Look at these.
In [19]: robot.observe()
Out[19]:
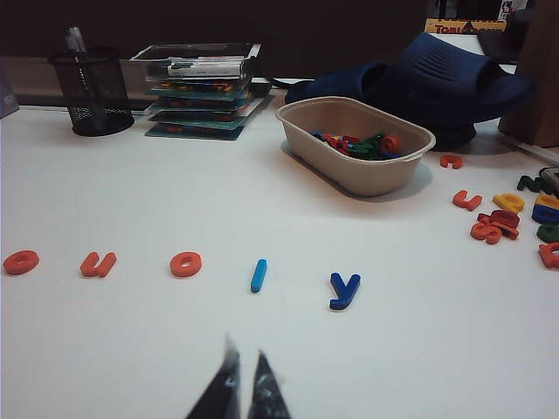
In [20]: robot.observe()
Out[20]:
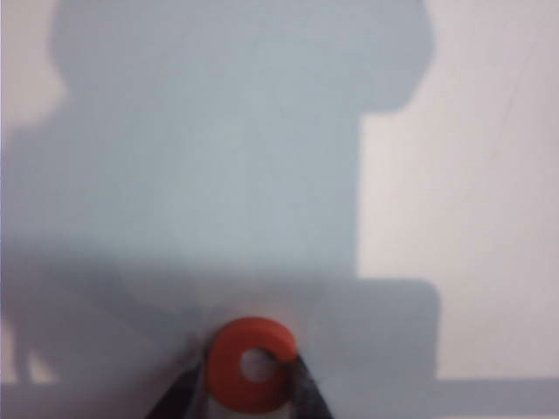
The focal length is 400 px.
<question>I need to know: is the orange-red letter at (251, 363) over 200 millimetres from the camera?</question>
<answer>Nope.</answer>
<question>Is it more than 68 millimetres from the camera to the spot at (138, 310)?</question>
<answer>Yep.</answer>
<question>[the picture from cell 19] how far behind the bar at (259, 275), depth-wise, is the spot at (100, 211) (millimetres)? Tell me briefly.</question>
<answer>88 millimetres behind.</answer>
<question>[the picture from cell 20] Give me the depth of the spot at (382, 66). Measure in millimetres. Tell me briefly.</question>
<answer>It's about 90 millimetres away.</answer>
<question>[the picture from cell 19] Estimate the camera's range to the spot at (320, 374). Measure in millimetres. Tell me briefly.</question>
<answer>The spot at (320, 374) sits about 240 millimetres away.</answer>
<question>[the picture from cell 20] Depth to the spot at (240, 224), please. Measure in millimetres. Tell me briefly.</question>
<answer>Its depth is about 96 millimetres.</answer>
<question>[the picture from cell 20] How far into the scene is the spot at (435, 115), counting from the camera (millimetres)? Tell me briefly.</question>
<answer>Depth: 92 millimetres.</answer>
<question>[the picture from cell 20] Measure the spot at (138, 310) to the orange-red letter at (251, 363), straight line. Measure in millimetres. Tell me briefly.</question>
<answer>It comes to 31 millimetres.</answer>
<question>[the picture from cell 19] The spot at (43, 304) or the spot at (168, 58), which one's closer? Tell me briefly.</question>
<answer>I'd say the spot at (43, 304).</answer>
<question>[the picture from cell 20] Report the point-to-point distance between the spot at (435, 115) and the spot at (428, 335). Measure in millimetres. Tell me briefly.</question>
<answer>The distance is about 56 millimetres.</answer>
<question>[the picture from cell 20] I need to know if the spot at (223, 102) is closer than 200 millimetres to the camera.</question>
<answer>Yep.</answer>
